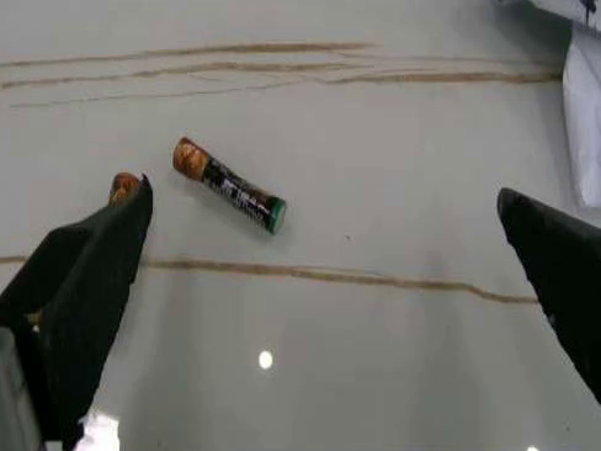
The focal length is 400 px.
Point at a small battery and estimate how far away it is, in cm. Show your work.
Location: (265, 208)
Endpoints: (175, 149), (282, 220)
Apparent span = √((282 - 175)² + (220 - 149)²) = 128 px
Real span ≈ 4.4 cm
Distance = focal length × real span / apparent span = 400 × 4.4 / 128 = 13.8 cm
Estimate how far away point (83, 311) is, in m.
0.08
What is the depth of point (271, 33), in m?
0.19
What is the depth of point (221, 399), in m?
0.11
